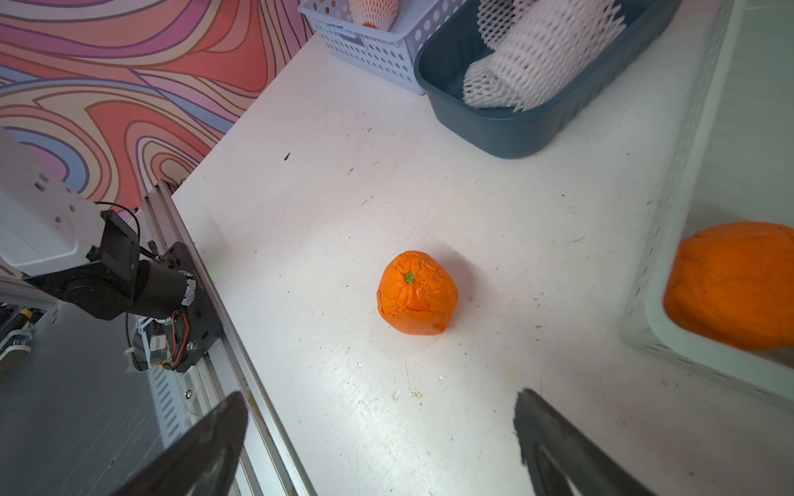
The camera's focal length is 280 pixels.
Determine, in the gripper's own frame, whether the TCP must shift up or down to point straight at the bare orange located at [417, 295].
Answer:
Down
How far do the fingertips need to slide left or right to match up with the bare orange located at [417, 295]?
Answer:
2.4 centimeters right
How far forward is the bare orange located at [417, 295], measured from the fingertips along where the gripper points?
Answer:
About 10.7 centimeters
